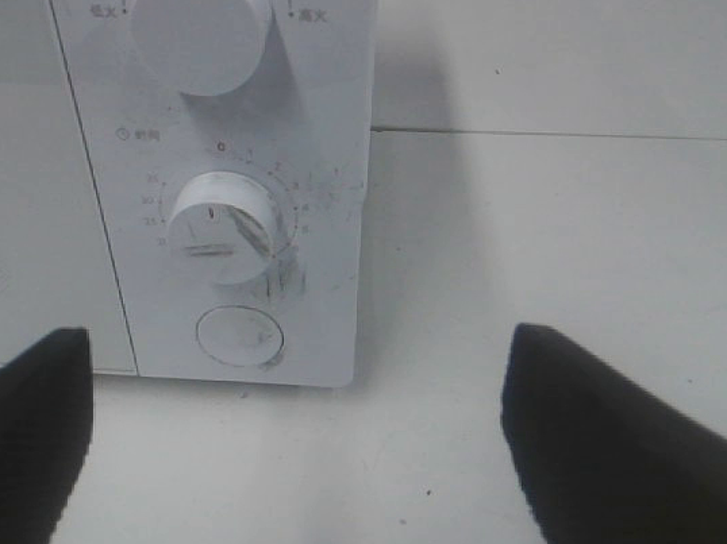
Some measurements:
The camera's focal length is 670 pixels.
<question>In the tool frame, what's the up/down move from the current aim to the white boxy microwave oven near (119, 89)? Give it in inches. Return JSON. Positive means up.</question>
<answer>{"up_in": 1.1}</answer>
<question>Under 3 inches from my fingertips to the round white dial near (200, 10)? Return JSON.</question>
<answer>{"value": false}</answer>
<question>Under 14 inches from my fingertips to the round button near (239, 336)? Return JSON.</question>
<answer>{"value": true}</answer>
